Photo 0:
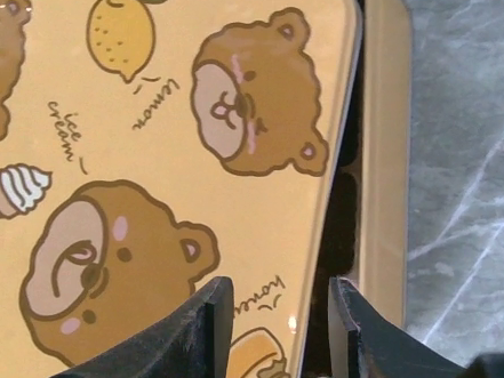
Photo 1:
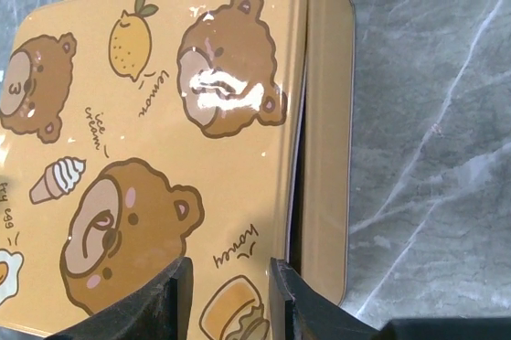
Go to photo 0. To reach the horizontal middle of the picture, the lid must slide right.
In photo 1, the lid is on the left.
